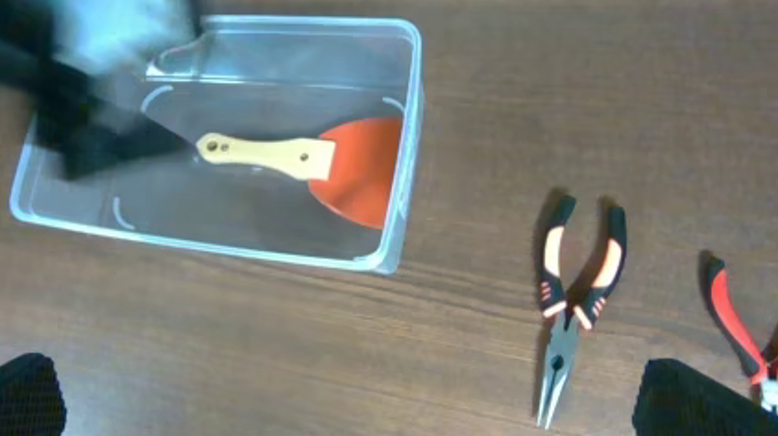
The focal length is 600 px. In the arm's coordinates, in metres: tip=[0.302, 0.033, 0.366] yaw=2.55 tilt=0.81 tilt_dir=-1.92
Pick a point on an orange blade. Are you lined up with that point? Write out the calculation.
Orange blade: at (355, 189)
Where the gripper would land if it went straight down: (473, 387)
Gap right in the picture ≈ -0.086 m
Gap up in the picture ≈ 0.154 m
Picture right, in the arm's axes = (cos(yaw), sin(yaw)) = (cos(2.55), sin(2.55)) = (-0.830, 0.558)
Picture up, in the arm's axes = (-sin(yaw), cos(yaw)) = (-0.558, -0.830)
Move = gap right × picture right + gap up × picture up = -0.086 × (-0.830, 0.558) + 0.154 × (-0.558, -0.830) = (-0.015, -0.176) m
Target = tip + move = (0.302, 0.033) + (-0.015, -0.176) = (0.287, -0.143) m
Distance to move = √((-0.015)² + (-0.176)²) = 0.177 m
Lined up (within 0.02 m)? 0.177 ≥ 0.02, so no
